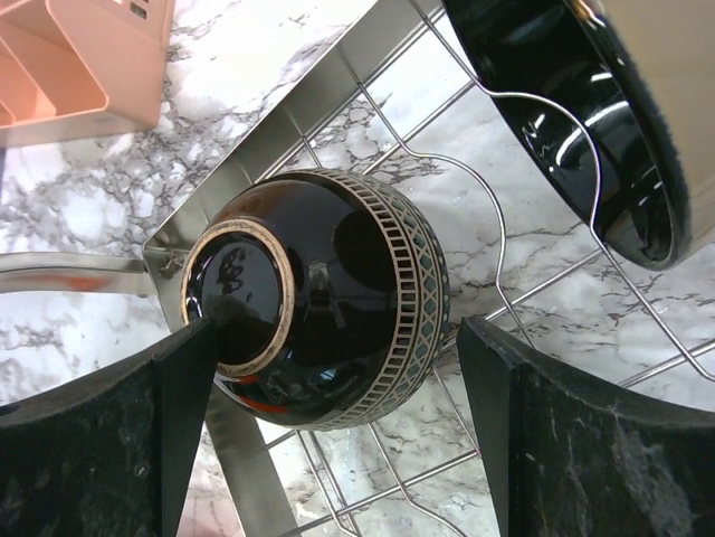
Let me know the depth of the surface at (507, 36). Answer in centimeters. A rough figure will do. About 15 cm.
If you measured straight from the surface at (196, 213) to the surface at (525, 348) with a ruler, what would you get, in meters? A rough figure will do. About 0.18 m.
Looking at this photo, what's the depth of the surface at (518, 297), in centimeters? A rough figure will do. About 20 cm.
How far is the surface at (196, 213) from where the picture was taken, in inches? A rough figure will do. About 9 in.
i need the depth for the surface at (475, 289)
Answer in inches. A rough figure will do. About 8 in.
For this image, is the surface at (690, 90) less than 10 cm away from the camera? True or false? True.
